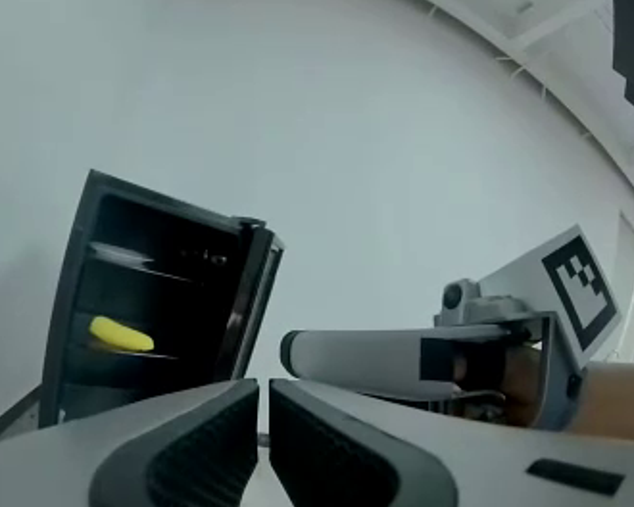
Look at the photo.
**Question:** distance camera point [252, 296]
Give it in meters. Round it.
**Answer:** 0.64 meters.

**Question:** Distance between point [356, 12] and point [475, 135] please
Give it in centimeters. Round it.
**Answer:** 101 centimeters.

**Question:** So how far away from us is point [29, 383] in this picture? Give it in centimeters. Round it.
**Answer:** 79 centimeters.

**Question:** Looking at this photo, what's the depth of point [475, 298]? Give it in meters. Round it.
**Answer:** 0.19 meters.

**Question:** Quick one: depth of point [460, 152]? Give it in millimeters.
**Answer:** 1595 millimeters.

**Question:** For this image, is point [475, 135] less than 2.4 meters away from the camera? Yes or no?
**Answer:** Yes.

